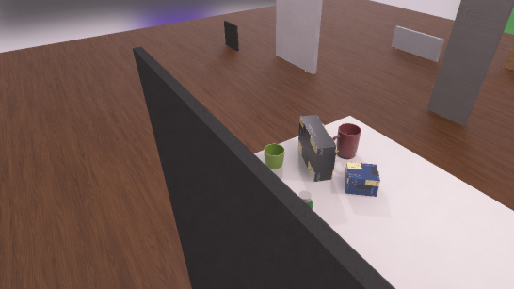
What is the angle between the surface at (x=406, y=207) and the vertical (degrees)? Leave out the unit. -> 90
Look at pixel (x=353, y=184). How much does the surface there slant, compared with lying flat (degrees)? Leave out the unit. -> 90
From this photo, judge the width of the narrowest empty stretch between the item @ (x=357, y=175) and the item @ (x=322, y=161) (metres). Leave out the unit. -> 0.035
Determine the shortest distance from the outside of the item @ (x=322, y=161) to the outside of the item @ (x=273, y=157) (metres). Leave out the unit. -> 0.064
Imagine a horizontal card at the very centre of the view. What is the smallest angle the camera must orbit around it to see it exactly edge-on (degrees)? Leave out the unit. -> 36
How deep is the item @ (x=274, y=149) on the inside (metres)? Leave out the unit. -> 0.051
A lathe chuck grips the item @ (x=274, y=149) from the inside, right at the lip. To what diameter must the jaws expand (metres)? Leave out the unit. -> 0.061
